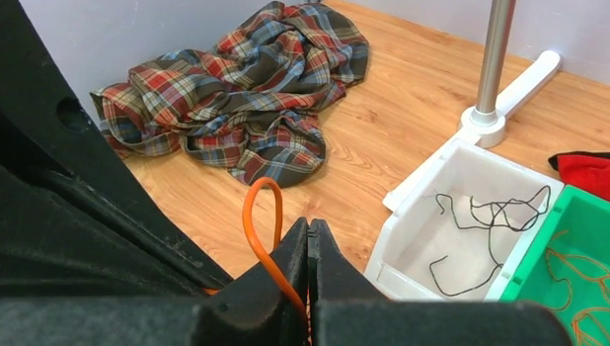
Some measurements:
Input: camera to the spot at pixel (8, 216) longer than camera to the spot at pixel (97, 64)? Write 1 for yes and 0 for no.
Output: 0
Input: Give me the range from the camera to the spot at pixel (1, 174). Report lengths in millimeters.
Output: 98 mm
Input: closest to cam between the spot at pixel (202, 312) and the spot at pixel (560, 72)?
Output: the spot at pixel (202, 312)
